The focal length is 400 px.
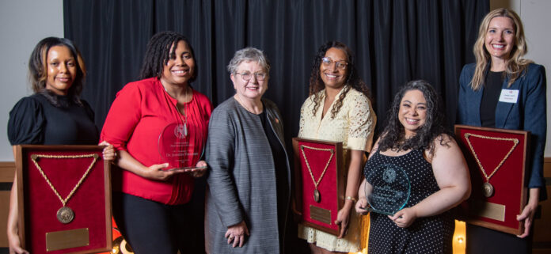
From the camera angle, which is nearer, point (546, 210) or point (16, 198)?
point (16, 198)

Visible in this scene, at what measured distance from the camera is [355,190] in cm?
223

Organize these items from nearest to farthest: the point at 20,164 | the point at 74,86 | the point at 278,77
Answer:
the point at 20,164 → the point at 74,86 → the point at 278,77

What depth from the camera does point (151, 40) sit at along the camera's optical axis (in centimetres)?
221

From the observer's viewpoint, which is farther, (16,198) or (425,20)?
(425,20)

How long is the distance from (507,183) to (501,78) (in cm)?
59

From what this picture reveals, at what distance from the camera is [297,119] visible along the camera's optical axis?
3.22 metres

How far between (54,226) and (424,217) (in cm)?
178

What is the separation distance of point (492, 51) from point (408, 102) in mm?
650

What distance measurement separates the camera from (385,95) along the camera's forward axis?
321cm

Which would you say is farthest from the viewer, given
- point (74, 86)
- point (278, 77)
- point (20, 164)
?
point (278, 77)

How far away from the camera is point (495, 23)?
2195mm

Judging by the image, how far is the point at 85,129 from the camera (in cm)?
213

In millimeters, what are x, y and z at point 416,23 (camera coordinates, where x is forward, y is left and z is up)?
(3264, -1160, 856)

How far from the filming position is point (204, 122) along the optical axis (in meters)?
2.25

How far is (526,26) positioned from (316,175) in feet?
8.33

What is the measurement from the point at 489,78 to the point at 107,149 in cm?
210

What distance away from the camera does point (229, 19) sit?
3.20 meters

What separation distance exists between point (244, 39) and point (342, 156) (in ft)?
4.94

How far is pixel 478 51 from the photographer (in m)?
2.29

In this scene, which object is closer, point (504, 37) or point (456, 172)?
point (456, 172)

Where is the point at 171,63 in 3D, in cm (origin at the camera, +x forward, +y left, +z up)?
(216, 57, 35)

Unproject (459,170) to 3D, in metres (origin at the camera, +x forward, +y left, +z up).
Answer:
(1.85, -0.86, -0.20)
